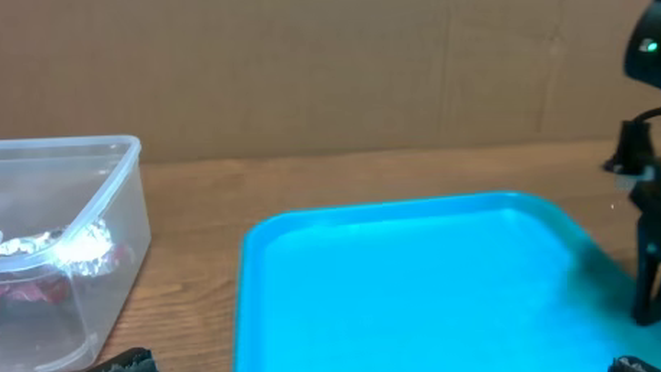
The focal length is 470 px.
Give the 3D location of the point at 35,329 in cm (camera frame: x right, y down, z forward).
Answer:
(-17.8, 8.7, 30.0)

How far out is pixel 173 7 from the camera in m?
0.542

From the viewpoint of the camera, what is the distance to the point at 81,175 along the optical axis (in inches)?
17.18

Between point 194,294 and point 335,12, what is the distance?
352 millimetres

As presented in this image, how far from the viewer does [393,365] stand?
0.300 meters

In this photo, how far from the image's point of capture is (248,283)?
1.261 ft

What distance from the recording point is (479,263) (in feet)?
1.290

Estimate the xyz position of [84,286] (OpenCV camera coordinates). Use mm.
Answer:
(-152, 63, 306)

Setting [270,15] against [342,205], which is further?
[270,15]

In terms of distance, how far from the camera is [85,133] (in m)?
0.603

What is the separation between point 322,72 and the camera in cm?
58.2

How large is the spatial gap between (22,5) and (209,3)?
189 millimetres

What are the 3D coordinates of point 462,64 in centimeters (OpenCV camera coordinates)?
(16.7, -15.4, 58.5)

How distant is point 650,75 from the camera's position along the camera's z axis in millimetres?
264

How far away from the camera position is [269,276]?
0.395 metres

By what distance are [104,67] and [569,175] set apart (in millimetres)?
559

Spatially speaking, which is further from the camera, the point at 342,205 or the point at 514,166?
the point at 514,166

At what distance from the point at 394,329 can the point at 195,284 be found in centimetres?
17.1

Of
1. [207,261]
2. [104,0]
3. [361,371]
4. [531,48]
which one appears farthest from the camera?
[531,48]

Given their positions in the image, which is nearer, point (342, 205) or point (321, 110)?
point (342, 205)

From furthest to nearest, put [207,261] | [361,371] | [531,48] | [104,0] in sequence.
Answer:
[531,48], [104,0], [207,261], [361,371]

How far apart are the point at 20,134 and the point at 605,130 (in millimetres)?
760

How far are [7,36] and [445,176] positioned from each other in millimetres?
503
